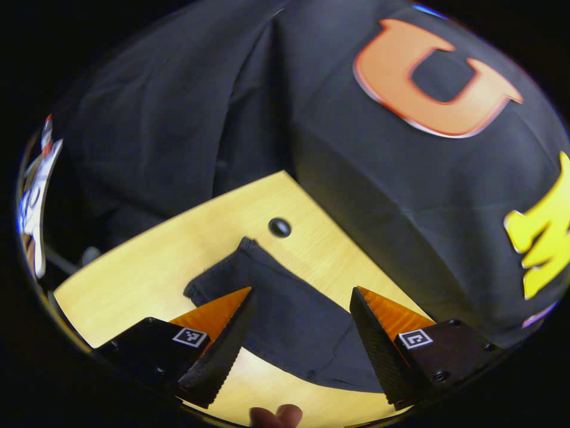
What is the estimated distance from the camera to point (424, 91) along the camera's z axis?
0.20 meters

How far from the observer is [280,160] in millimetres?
529

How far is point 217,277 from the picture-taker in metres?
0.28

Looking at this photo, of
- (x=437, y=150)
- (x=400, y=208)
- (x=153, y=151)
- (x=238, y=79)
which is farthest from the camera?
(x=153, y=151)

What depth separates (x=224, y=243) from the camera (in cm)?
34.5

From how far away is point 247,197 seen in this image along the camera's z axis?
17.07 inches

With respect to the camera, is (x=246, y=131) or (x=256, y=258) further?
(x=246, y=131)

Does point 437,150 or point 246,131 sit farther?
point 246,131

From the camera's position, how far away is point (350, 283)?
1.276 feet

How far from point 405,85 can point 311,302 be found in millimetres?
482

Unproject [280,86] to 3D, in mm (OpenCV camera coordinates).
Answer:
(-21, -353, 373)

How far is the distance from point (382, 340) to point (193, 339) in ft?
0.30

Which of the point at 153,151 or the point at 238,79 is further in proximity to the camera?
the point at 153,151

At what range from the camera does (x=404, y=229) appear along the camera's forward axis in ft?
1.12

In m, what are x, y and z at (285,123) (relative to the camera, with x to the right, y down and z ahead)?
(-0.004, -0.260, 0.435)

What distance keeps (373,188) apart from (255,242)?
261mm

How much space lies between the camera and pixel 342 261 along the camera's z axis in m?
0.42

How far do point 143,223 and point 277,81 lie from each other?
2.791 feet

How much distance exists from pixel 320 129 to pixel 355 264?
36.6 cm

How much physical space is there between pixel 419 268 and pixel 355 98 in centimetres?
44.2

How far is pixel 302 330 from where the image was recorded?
27.6 centimetres

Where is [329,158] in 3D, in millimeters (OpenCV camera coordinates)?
(95, -139, 394)

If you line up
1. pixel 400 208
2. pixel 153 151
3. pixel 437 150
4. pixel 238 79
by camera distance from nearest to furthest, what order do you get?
pixel 437 150 → pixel 400 208 → pixel 238 79 → pixel 153 151
